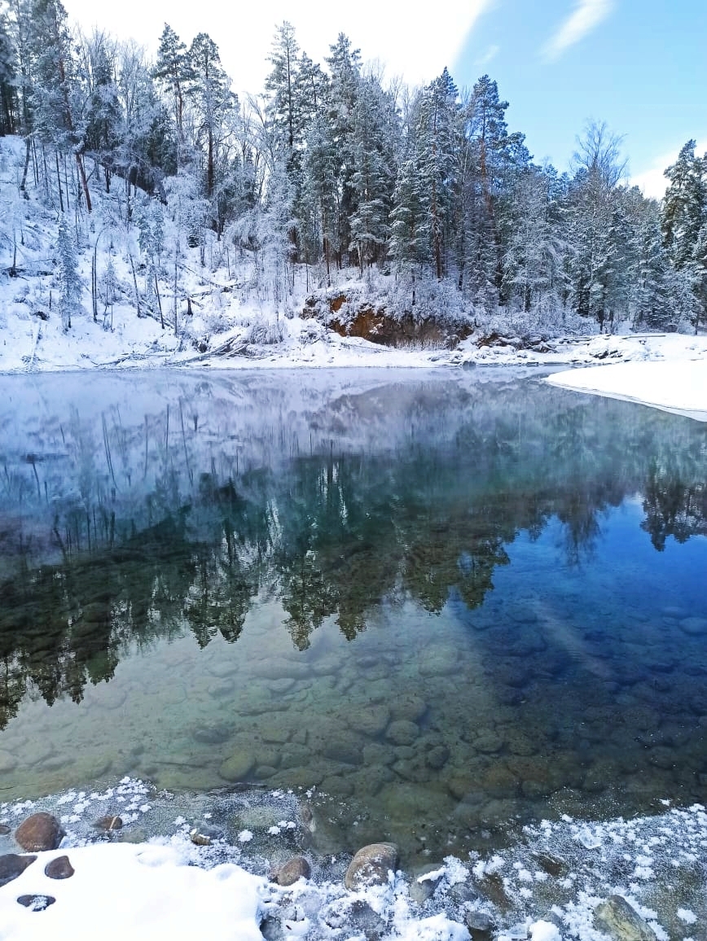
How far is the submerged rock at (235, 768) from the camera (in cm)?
417.2
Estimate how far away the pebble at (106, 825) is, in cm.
356.6
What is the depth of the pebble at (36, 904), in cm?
274.8
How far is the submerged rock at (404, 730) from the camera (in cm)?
450.8
